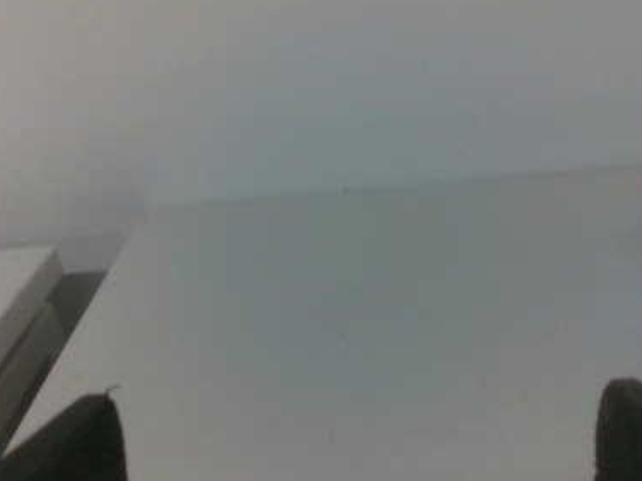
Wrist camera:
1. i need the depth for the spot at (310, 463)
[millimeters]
365
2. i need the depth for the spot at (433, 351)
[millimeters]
430
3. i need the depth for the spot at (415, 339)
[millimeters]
443
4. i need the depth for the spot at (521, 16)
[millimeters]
572
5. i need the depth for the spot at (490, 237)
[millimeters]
542
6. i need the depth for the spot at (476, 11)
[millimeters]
572
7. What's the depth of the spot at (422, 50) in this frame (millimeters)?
587
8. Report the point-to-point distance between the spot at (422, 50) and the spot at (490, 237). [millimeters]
155
